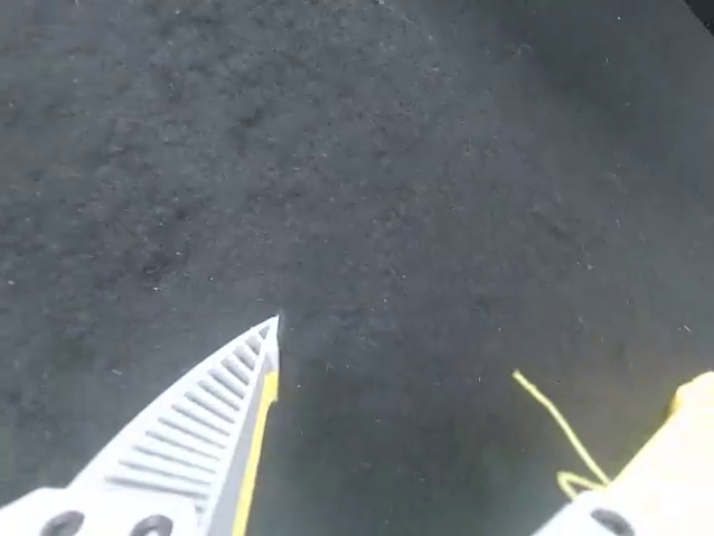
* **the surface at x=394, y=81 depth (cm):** 23.2
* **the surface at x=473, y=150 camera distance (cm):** 23.8
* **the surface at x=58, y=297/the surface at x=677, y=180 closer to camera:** surface at x=58, y=297
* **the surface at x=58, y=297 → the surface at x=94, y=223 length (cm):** 2.7
